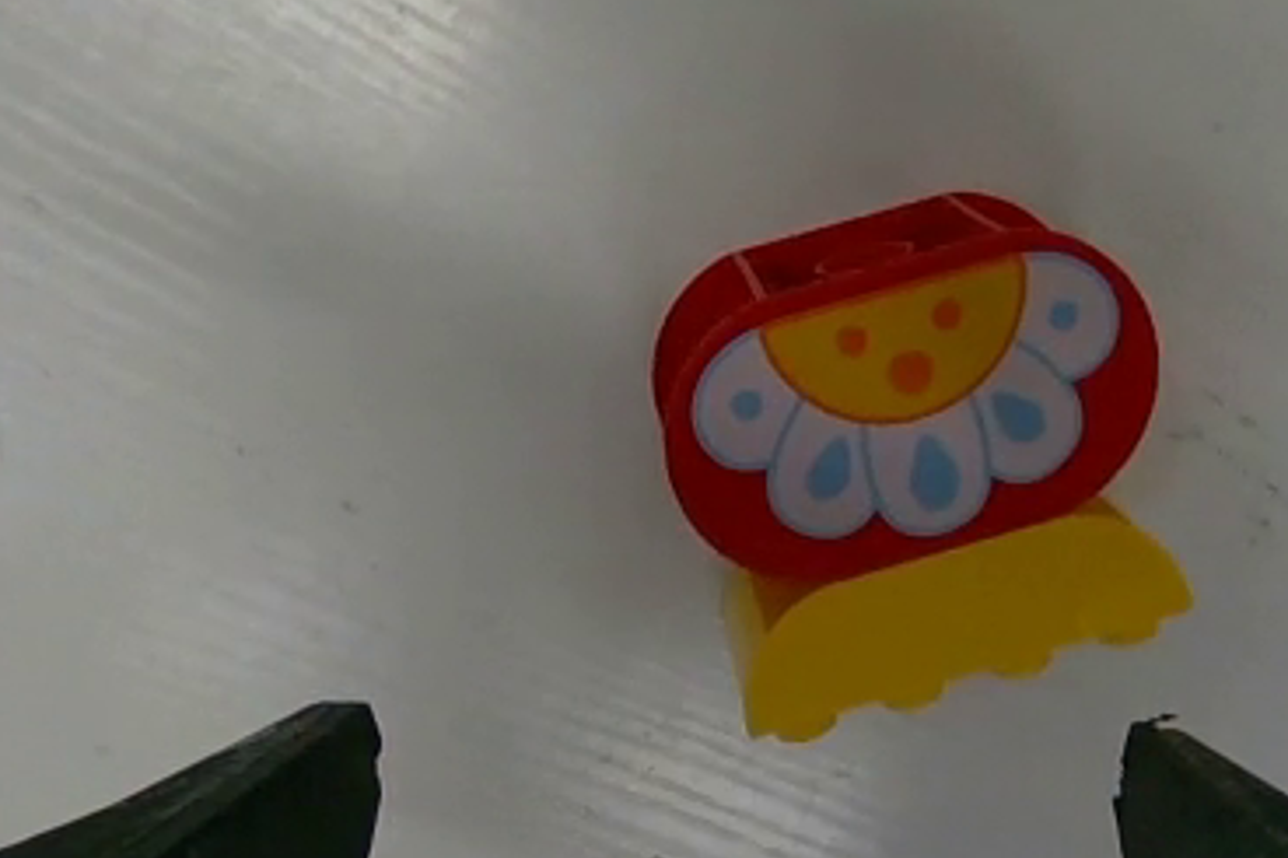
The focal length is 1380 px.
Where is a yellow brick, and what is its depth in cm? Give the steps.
Location: (957, 618)
Opposite edges: (737, 663), (1184, 575)
Size in pixels = √((1184 − 737)² + (663 − 575)²) = 456 px
True size ≈ 6.1 cm
Depth = focal length × true size / size in pixels = 1380 × 6.1 / 456 = 18.5 cm
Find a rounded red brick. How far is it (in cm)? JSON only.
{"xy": [904, 404], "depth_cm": 17.1}
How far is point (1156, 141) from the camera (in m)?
0.194
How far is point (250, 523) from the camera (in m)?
0.198
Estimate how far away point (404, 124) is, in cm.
17.9
